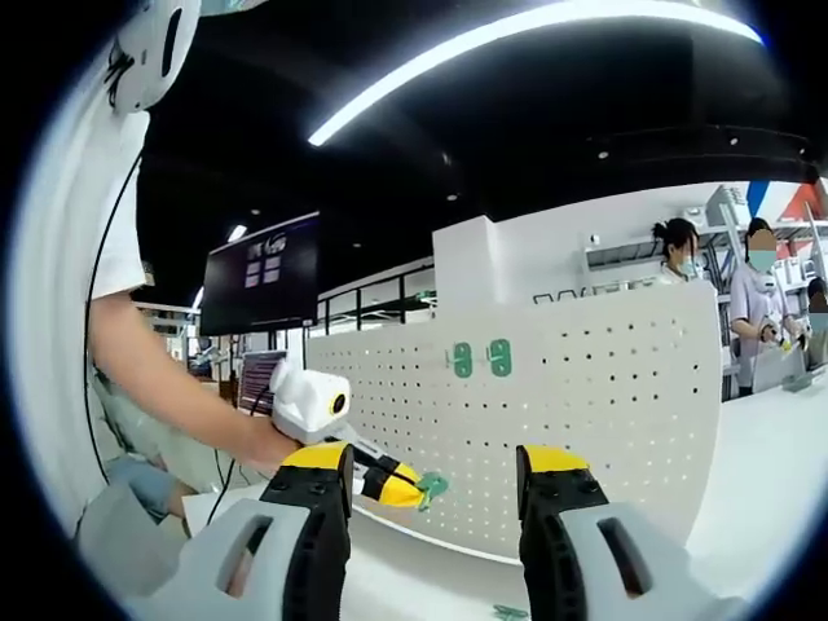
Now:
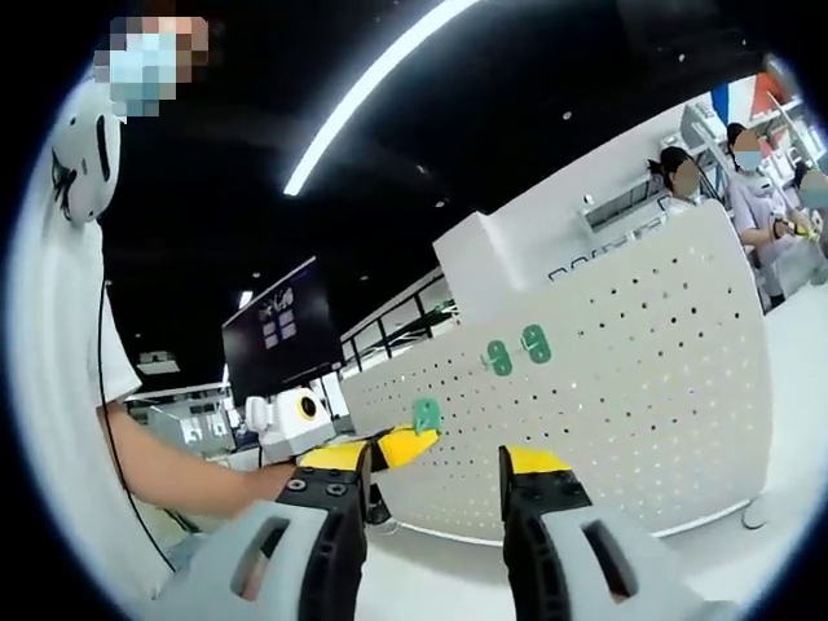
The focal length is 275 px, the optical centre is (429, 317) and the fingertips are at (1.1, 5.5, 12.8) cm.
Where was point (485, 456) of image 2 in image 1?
[424, 446]
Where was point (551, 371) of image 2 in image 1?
[507, 387]
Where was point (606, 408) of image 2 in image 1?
[548, 435]
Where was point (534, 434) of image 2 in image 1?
[476, 440]
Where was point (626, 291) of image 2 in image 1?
[598, 336]
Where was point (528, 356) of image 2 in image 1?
[489, 366]
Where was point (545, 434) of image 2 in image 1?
[485, 442]
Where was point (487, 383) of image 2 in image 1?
[444, 380]
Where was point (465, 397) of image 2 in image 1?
[420, 387]
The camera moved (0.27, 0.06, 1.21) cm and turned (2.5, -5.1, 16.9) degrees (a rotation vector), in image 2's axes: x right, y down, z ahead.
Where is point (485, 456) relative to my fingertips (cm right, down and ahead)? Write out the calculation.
Match in image 1: (424, 446)
Lens distortion: too large to triangulate
Depth by eye ~ 34.5 cm
Right of the camera ~ 7.9 cm
Down from the camera ~ 19.4 cm
From the fingertips = (right, down, depth) - fingertips = (7.9, 19.4, 34.5) - (1.1, 5.5, 12.8) = (6.8, 13.9, 21.7) cm
Would the fingertips close on that exact spot? no
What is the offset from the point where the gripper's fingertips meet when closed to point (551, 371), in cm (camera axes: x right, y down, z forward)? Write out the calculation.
Match in image 1: (507, 387)
Lens distortion: small
With the camera's turn undone = (507, 387) rotated by (-2.5, 5.1, -16.9) degrees = (555, 372)
Parallax in x = 555 - 551 = 4 px, too small to triangulate
Depth by eye ~ 28.4 cm
Right of the camera ~ 13.8 cm
Down from the camera ~ 6.1 cm
From the fingertips = (right, down, depth) - fingertips = (13.8, 6.1, 28.4) - (1.1, 5.5, 12.8) = (12.7, 0.6, 15.6) cm
Would the fingertips close on that exact spot? no
